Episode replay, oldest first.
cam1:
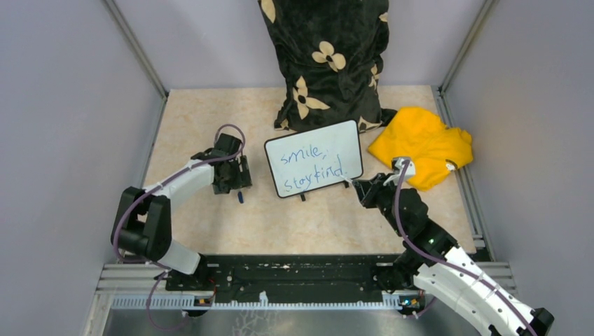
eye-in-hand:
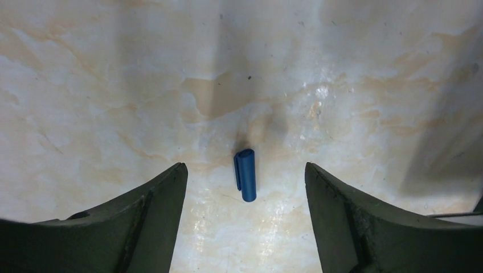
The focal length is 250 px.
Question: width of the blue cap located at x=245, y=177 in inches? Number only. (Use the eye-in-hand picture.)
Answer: 0.6

